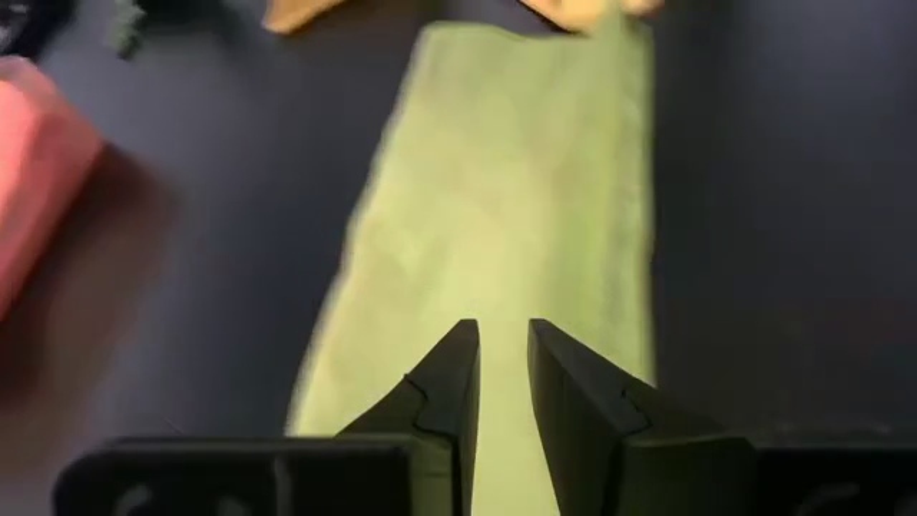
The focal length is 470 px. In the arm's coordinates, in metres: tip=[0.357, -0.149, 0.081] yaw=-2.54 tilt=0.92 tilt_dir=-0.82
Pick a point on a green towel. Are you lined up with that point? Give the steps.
Green towel: pixel (497, 235)
Spot straight below the gripper: (532, 427)
Offset right in the image ≈ -0.009 m
Offset up in the image ≈ 0.091 m
Image right, in the arm's axes = (cos(yaw), sin(yaw)) = (cos(-2.54), sin(-2.54)) = (-0.824, -0.566)
Image up, in the arm's axes = (-sin(yaw), cos(yaw)) = (0.566, -0.824)
Move = offset right × image right + offset up × image up = -0.009 × (-0.824, -0.566) + 0.091 × (0.566, -0.824) = (0.059, -0.070) m
New position = tip + move = (0.357, -0.149) + (0.059, -0.070) = (0.416, -0.219) m
Distance to move = √(0.059² + (-0.070)²) = 0.092 m
Lined up (within 0.02 m)? 0.092 ≥ 0.02, so no
